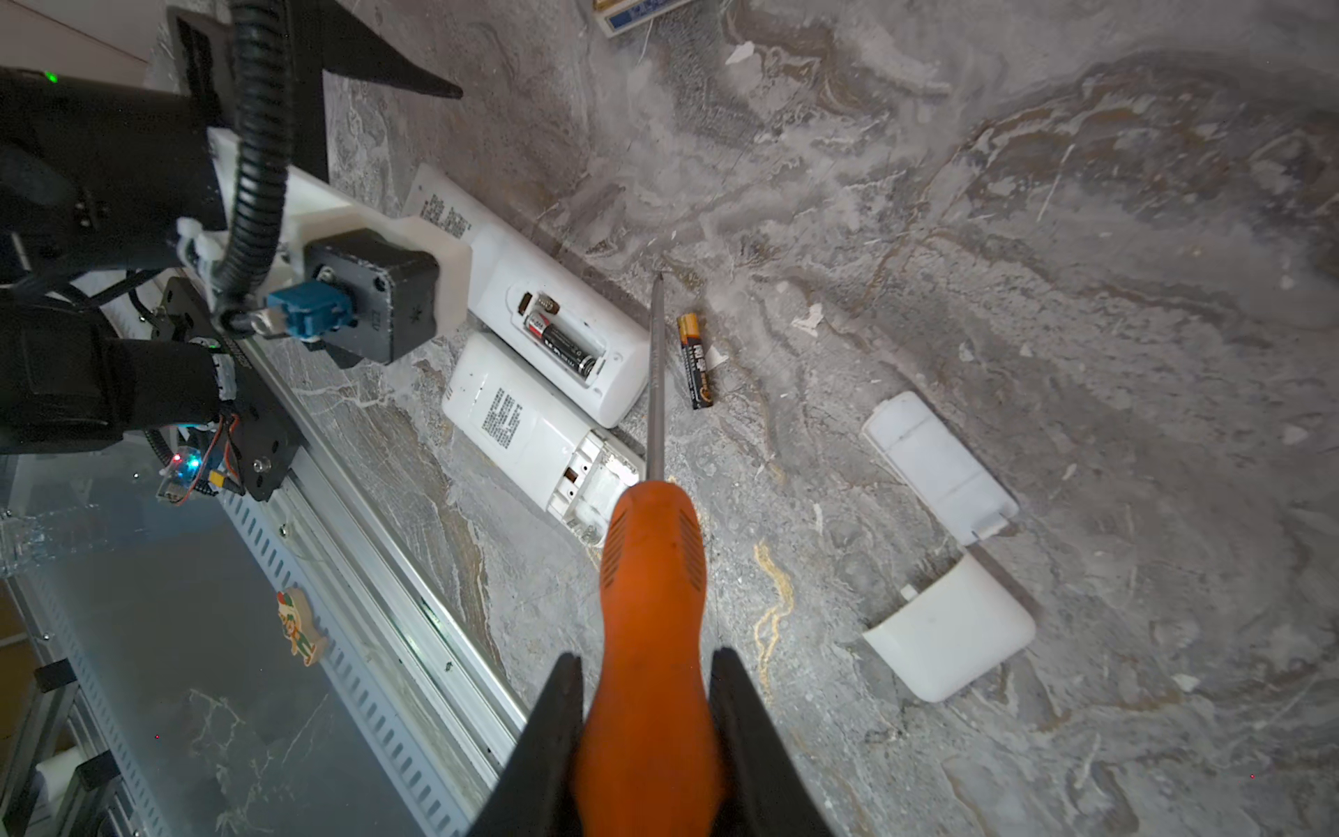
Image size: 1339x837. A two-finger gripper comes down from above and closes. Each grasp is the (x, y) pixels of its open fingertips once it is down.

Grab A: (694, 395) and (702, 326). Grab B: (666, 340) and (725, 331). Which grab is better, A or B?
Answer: B

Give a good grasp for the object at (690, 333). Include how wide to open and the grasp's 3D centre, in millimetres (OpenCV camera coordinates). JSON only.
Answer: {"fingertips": [[668, 368], [729, 354]], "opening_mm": 31, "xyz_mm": [28, -23, 227]}

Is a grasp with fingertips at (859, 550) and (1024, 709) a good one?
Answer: Yes

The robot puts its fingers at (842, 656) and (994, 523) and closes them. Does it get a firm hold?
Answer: No

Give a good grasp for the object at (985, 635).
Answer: [[882, 559], [1004, 691]]

